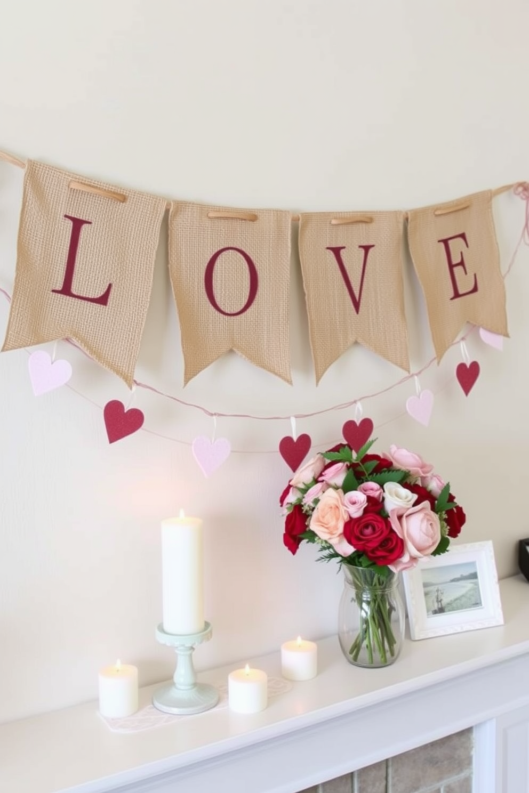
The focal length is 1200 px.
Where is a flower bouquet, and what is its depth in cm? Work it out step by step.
Location: (370, 531)
Endpoints: (362, 446), (385, 664)
Size in pixels = √((385 − 362)² + (664 − 446)²) = 219 px
Real size ≈ 36.6 cm
Depth = focal length × real size ÷ size in pixels = 1200 × 36.6 ÷ 219 = 200.5 cm
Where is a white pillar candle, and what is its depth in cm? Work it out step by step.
Location: (182, 575)
Endpoints: (181, 510), (184, 633)
Size in pixels = √((184 − 181)² + (633 − 510)²) = 123 px
Real size ≈ 19.7 cm
Depth = focal length × real size ÷ size in pixels = 1200 × 19.7 ÷ 123 = 192.2 cm
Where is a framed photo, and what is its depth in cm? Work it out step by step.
Location: (454, 591)
Endpoints: (409, 621), (495, 565)
Size in pixels = √((495 − 409)² + (621 − 565)²) = 103 px
Real size ≈ 19.0 cm
Depth = focal length × real size ÷ size in pixels = 1200 × 19.0 ÷ 103 = 221.4 cm
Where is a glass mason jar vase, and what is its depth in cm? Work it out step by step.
Location: (370, 616)
Endpoints: (368, 567), (374, 667)
Size in pixels = √((374 − 368)² + (667 − 567)²) = 100 px
Real size ≈ 17.2 cm
Depth = focal length × real size ÷ size in pixels = 1200 × 17.2 ÷ 100 = 206.4 cm
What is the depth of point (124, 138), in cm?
192.4
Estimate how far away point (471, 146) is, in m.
2.314
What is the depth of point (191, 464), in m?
2.028
